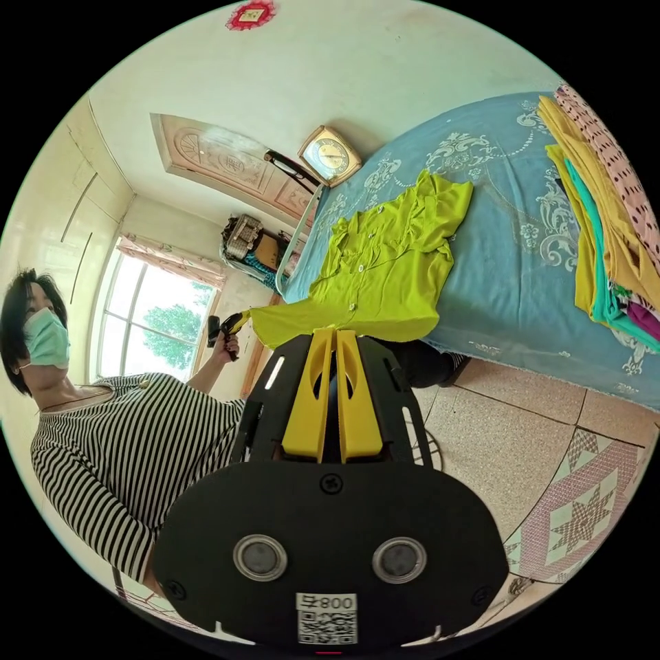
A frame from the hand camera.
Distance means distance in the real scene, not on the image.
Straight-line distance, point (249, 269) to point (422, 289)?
Approx. 2.32 m.

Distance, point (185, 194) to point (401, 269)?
Approx. 2.71 m.

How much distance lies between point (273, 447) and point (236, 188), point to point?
Approx. 2.31 m.

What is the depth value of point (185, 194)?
Approx. 1.54 m.

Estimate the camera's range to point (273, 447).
Approx. 0.06 m.

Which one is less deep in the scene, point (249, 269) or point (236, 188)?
Point (236, 188).

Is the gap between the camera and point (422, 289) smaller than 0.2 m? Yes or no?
No.

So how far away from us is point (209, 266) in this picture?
Approx. 2.27 m.

